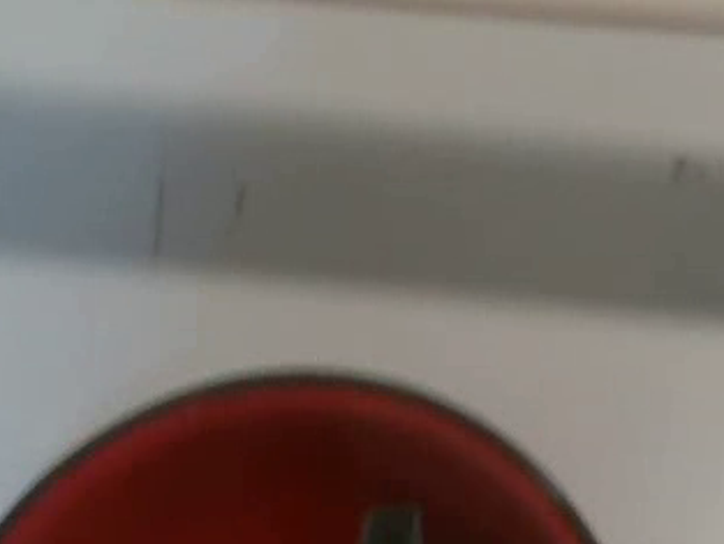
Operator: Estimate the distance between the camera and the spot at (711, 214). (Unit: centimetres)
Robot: 43.0
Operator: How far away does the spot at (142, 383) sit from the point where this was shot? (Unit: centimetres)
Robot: 42.5
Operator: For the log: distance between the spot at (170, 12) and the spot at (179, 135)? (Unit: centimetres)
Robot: 4.7
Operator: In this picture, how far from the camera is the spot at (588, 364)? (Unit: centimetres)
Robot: 41.4
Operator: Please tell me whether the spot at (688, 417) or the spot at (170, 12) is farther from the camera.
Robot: spot at (170, 12)
